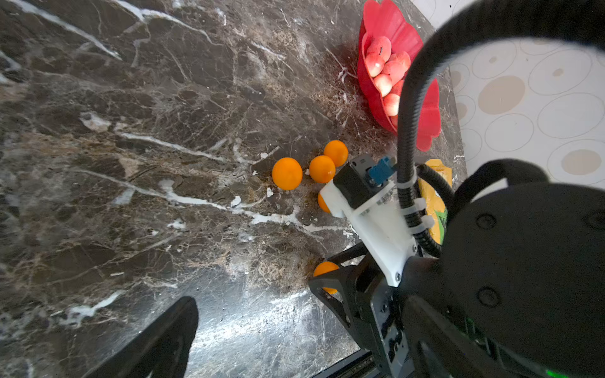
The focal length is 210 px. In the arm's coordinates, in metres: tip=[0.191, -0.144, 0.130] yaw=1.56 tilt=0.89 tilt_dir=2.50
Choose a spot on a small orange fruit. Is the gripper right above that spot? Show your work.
Small orange fruit: at (286, 174)
Going straight down, the gripper lands at: (219, 272)
Gap right in the picture ≈ 0.053 m
Gap up in the picture ≈ 0.090 m
Picture right, in the arm's axes = (cos(yaw), sin(yaw)) = (cos(1.56), sin(1.56)) = (0.011, 1.000)
Picture up, in the arm's axes = (-sin(yaw), cos(yaw)) = (-1.000, 0.011)
Move = gap right × picture right + gap up × picture up = 0.053 × (0.011, 1.000) + 0.090 × (-1.000, 0.011) = (-0.089, 0.054) m
Target = tip + move = (0.191, -0.144) + (-0.089, 0.054) = (0.102, -0.090) m
Length of the move = √((-0.089)² + 0.054²) = 0.104 m
Lined up (within 0.02 m)? 0.104 ≥ 0.02, so no
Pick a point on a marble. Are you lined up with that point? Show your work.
Marble: at (158, 99)
Going straight down, the gripper lands at: (219, 272)
Gap right in the picture ≈ -0.064 m
Gap up in the picture ≈ 0.140 m
Picture right, in the arm's axes = (cos(yaw), sin(yaw)) = (cos(1.56), sin(1.56)) = (0.011, 1.000)
Picture up, in the arm's axes = (-sin(yaw), cos(yaw)) = (-1.000, 0.011)
Move = gap right × picture right + gap up × picture up = -0.064 × (0.011, 1.000) + 0.140 × (-1.000, 0.011) = (-0.141, -0.062) m
Target = tip + move = (0.191, -0.144) + (-0.141, -0.062) = (0.050, -0.206) m
Length of the move = √((-0.141)² + (-0.062)²) = 0.154 m
Lined up (within 0.02 m)? 0.154 ≥ 0.02, so no
